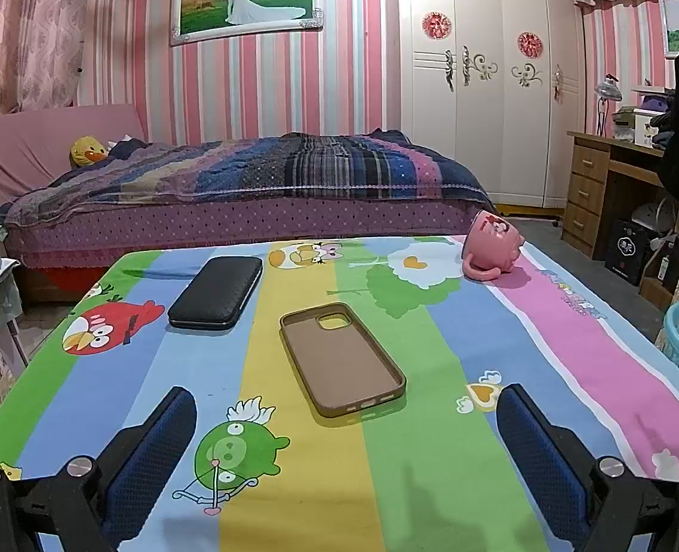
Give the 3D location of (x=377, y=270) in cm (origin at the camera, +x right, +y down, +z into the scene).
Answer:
(5.0, -0.7, 49.4)

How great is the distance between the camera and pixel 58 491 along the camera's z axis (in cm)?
5.0

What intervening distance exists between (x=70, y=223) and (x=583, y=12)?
3757mm

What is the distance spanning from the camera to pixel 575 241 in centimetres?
202.7

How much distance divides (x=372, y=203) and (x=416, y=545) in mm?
1109

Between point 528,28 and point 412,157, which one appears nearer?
point 412,157

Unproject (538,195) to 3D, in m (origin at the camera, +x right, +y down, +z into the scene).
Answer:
(1.578, -0.655, 2.592)

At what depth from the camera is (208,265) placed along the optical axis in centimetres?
47.9

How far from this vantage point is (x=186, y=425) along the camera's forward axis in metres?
0.100

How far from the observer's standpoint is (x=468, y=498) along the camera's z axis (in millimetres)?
191

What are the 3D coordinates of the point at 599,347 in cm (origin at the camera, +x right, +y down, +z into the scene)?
(27.8, 7.4, 31.8)

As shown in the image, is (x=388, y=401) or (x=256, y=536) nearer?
(x=256, y=536)

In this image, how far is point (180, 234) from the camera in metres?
1.218

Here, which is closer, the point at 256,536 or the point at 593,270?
the point at 256,536

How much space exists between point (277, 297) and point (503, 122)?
2607 mm

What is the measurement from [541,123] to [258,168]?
2.295m

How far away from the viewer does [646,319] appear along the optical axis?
48.39 inches

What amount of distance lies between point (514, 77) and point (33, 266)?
318.1 cm

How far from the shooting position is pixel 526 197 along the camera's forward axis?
2.605 metres

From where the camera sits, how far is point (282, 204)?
3.935 feet

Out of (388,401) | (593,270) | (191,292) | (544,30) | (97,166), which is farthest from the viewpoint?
(544,30)

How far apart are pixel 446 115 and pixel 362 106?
82.9cm

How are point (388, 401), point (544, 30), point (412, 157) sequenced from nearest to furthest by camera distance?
point (388, 401) → point (412, 157) → point (544, 30)
